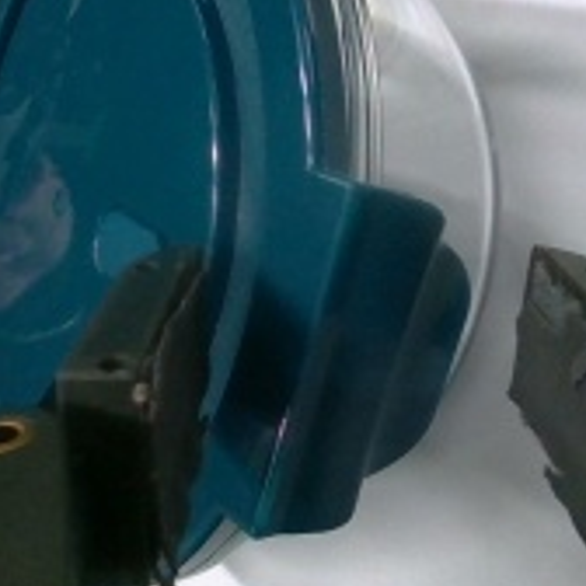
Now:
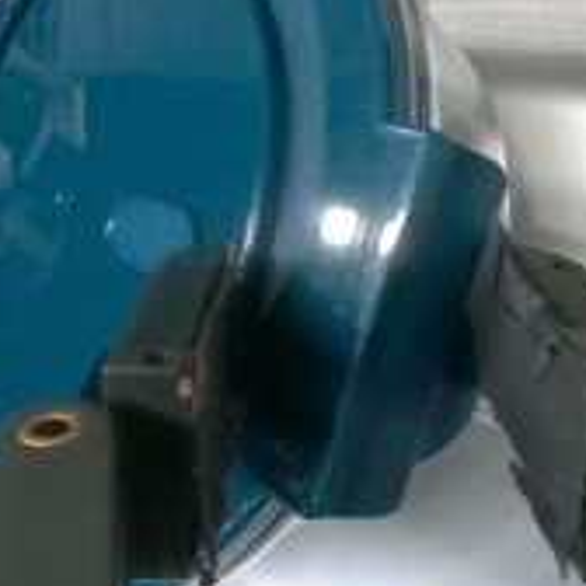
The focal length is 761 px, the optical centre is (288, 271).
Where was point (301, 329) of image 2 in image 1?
moved
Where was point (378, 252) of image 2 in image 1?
moved
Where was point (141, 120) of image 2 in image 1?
moved
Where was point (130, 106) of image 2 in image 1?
moved
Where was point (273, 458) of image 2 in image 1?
moved
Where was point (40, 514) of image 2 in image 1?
on the gripper
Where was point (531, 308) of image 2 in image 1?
on the gripper
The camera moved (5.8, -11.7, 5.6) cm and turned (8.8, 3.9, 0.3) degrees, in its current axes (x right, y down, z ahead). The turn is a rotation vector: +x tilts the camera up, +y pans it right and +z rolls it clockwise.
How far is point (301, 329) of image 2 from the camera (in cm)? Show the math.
Match in image 1: it moved, so can't triangulate
Depth ≈ 9.2 cm
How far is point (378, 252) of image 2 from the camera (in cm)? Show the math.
Match in image 1: it moved, so can't triangulate
Depth ≈ 8.6 cm
